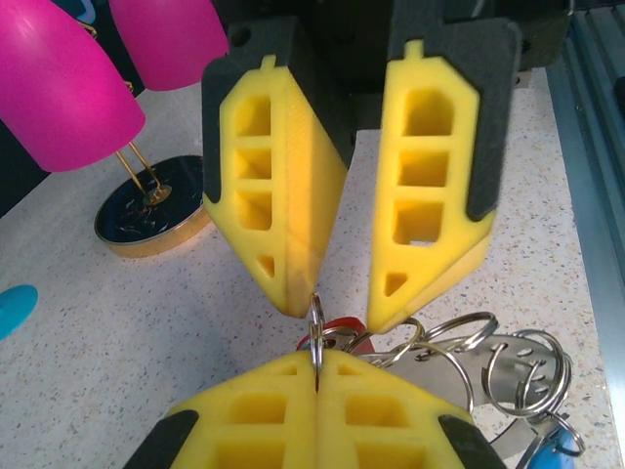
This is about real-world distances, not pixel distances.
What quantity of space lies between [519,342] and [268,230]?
0.116 metres

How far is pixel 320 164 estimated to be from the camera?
11.7cm

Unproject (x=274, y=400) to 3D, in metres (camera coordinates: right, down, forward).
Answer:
(-0.007, 0.031, 0.072)

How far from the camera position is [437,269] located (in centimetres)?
8.2

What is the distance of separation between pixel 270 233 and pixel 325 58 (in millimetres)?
59

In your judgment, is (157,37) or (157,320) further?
(157,320)

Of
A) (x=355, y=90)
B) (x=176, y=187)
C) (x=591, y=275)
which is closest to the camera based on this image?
(x=355, y=90)

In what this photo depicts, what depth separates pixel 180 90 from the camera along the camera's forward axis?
0.708 m

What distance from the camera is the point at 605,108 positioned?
378 mm

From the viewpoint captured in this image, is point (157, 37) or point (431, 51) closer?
point (431, 51)

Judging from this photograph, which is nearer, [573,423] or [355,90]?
[355,90]

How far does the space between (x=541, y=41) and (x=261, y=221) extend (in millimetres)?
89

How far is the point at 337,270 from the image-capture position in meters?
0.322

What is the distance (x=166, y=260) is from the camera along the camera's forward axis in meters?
0.386

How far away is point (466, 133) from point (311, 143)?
4.5 centimetres

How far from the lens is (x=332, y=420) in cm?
6.2

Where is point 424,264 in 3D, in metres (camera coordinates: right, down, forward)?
(0.024, 0.007, 0.083)

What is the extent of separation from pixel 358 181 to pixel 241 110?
0.303m

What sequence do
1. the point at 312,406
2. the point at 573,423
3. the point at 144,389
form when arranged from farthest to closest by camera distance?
the point at 144,389 → the point at 573,423 → the point at 312,406

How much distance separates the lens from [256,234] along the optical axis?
0.325ft

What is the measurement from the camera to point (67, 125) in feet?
0.789

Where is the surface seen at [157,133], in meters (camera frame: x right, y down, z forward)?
(-0.246, -0.160, 0.603)

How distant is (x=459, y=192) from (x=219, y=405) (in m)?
0.062

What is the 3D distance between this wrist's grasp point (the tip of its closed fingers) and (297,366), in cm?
1.3

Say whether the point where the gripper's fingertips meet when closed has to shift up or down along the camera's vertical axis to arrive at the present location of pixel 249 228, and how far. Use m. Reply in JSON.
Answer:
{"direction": "up", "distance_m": 0.036}

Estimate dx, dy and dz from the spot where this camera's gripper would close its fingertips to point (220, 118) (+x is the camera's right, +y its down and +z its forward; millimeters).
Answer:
(-26, -65, 7)

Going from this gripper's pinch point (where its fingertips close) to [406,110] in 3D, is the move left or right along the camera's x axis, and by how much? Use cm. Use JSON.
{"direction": "right", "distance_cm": 1.9}
